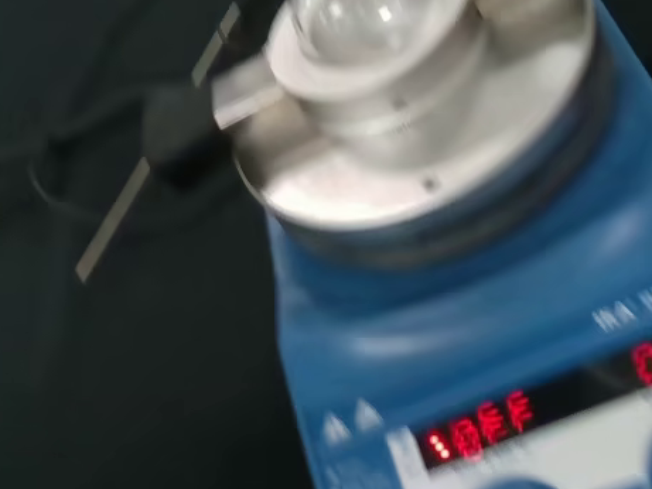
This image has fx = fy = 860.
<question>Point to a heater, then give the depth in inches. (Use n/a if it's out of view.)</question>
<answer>x=535, y=354, 11.3 in</answer>
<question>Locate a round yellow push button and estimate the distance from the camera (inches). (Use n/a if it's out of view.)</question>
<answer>n/a</answer>
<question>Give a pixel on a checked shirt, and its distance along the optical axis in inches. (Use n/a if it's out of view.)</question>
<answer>n/a</answer>
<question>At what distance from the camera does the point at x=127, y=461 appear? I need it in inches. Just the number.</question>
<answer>15.5</answer>
